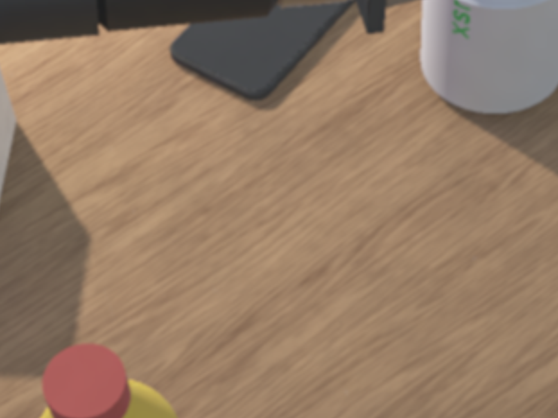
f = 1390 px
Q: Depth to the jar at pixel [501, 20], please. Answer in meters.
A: about 0.700 meters
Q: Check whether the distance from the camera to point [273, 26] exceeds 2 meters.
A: no
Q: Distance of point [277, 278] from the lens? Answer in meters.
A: about 0.711 meters
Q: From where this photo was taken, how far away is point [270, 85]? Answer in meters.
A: about 0.778 meters
